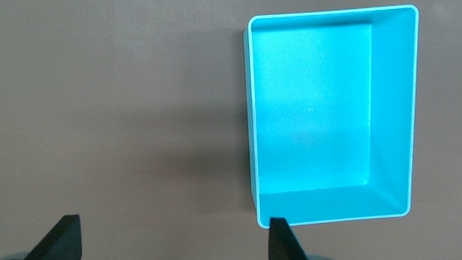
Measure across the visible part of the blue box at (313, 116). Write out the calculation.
Physical span ≈ 24.7 cm
Edges: (249, 120), (413, 112)
Span in the image = √((413 − 249)² + (120 − 112)²) = 164 px
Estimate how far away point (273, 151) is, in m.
0.579
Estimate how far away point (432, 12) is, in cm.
54.3
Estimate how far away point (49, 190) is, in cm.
58.1
